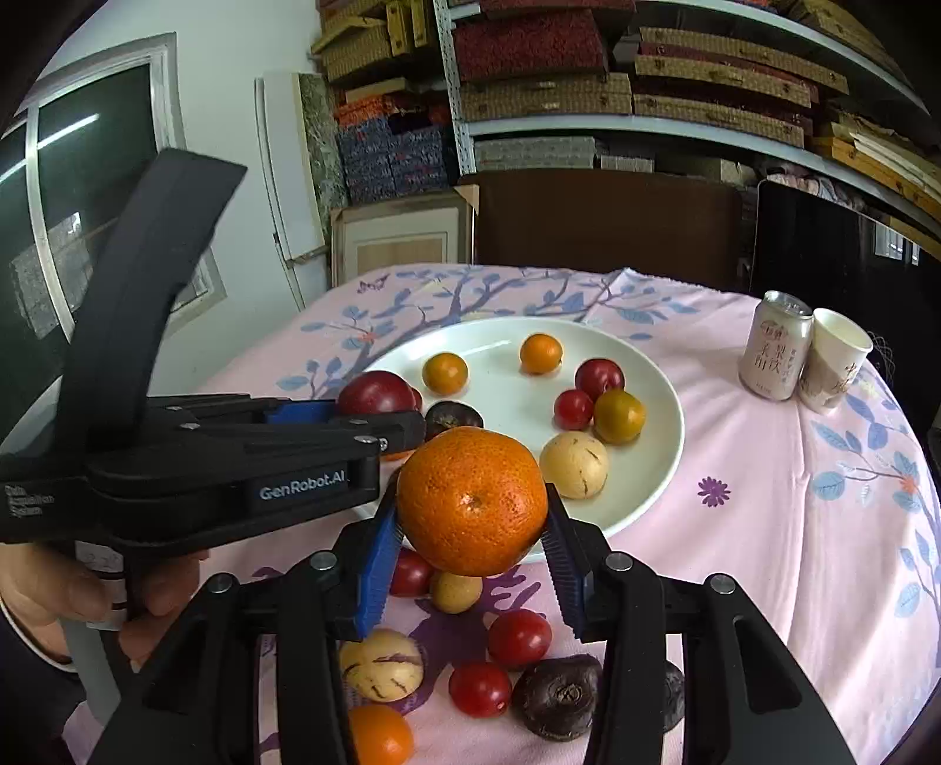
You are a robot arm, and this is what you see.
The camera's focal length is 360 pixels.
Q1. For the longest reach from an image edge to the pink cloth seen at (x=772, y=482), should the arm enter from the left or right edge?
(1) left
(2) right
A1. 1

Q2. If a text caption were centered exactly between the can seen at (x=779, y=341) and the small orange seen at (x=540, y=354), on which side of the caption would the small orange seen at (x=540, y=354) be: right or left?
(1) left
(2) right
A2. 1

Q3. If the can seen at (x=779, y=341) tows the small orange seen at (x=540, y=354) behind it, which way is the pair heading in the image, right or left?
(1) left
(2) right
A3. 2

